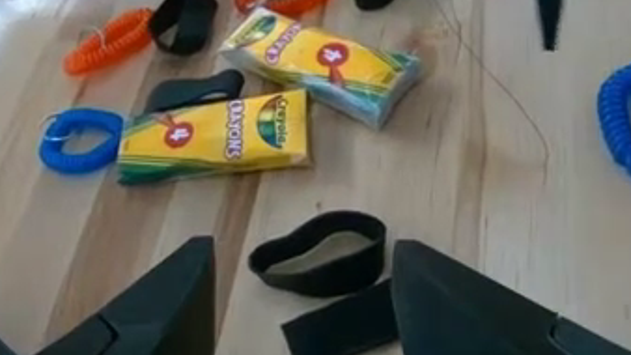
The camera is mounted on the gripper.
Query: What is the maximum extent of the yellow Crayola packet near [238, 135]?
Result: 3.7 in
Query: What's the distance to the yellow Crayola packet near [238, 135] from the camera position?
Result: 11.1 in
